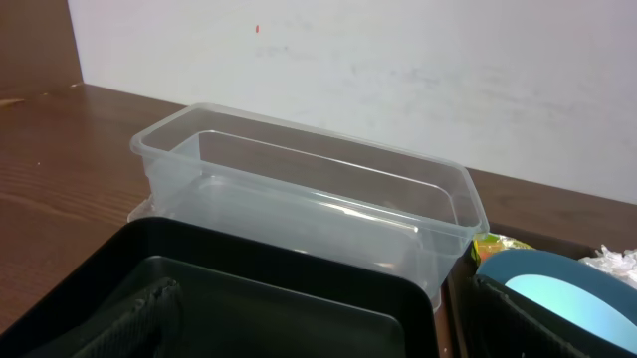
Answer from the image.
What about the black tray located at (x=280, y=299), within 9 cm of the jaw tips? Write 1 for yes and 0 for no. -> 0
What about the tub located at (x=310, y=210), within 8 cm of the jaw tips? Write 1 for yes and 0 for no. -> 0
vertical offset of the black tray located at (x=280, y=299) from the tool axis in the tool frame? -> down by 15.0 cm
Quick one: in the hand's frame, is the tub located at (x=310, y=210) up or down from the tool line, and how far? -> down by 7.1 cm
